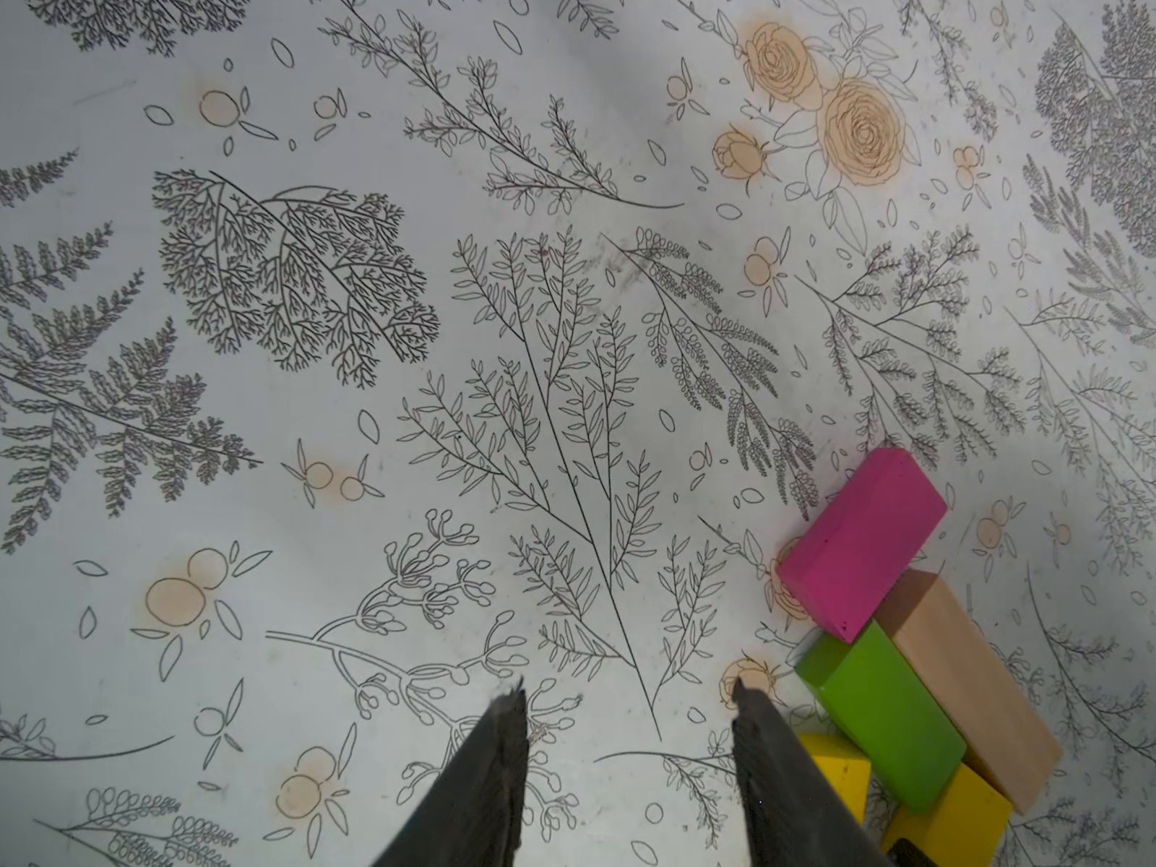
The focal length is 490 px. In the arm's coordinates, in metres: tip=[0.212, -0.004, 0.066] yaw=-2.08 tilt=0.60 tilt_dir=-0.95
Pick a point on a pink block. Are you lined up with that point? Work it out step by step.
Pink block: at (842, 567)
Going straight down, the gripper lands at: (565, 621)
Error right in the picture: about 0.091 m
Error up in the picture: about 0.013 m
Picture right, in the arm's axes = (cos(yaw), sin(yaw)) = (cos(-2.08), sin(-2.08)) = (-0.487, -0.873)
Picture up, in the arm's axes = (-sin(yaw), cos(yaw)) = (0.873, -0.487)
Move = error right * picture right + error up * picture up = 0.091 * (-0.487, -0.873) + 0.013 * (0.873, -0.487) = (-0.033, -0.086) m
Goal = tip + move = (0.212, -0.004) + (-0.033, -0.086) = (0.179, -0.090) m
Distance to move = sqrt((-0.033)^2 + (-0.086)^2) = 0.092 m
Lined up (within 0.02 m)? 0.092 >= 0.02, so no
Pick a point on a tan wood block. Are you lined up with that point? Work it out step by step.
Tan wood block: at (938, 639)
Going straight down, the gripper lands at: (565, 621)
Error right in the picture: about 0.132 m
Error up in the picture: about -0.013 m
Picture right, in the arm's axes = (cos(yaw), sin(yaw)) = (cos(-2.08), sin(-2.08)) = (-0.487, -0.873)
Picture up, in the arm's axes = (-sin(yaw), cos(yaw)) = (0.873, -0.487)
Move = error right * picture right + error up * picture up = 0.132 * (-0.487, -0.873) + (-0.013) * (0.873, -0.487) = (-0.076, -0.109) m
Goal = tip + move = (0.212, -0.004) + (-0.076, -0.109) = (0.136, -0.113) m
Distance to move = sqrt((-0.076)^2 + (-0.109)^2) = 0.133 m
Lined up (within 0.02 m)? 0.133 >= 0.02, so no
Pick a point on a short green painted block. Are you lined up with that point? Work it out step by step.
Short green painted block: at (881, 706)
Going straight down, the gripper lands at: (565, 621)
Error right in the picture: about 0.108 m
Error up in the picture: about -0.033 m
Picture right, in the arm's axes = (cos(yaw), sin(yaw)) = (cos(-2.08), sin(-2.08)) = (-0.487, -0.873)
Picture up, in the arm's axes = (-sin(yaw), cos(yaw)) = (0.873, -0.487)
Move = error right * picture right + error up * picture up = 0.108 * (-0.487, -0.873) + (-0.033) * (0.873, -0.487) = (-0.081, -0.078) m
Goal = tip + move = (0.212, -0.004) + (-0.081, -0.078) = (0.131, -0.082) m
Distance to move = sqrt((-0.081)^2 + (-0.078)^2) = 0.112 m
Lined up (within 0.02 m)? 0.112 >= 0.02, so no
